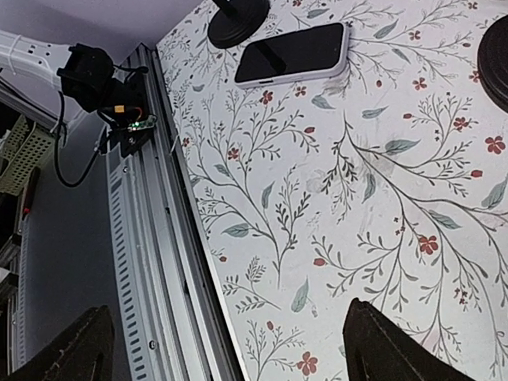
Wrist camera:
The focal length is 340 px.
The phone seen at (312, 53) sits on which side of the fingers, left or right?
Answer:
right
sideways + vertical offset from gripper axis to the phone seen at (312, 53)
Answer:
right 100 millimeters, up 32 millimeters
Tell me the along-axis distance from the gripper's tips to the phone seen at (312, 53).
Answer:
313 millimeters
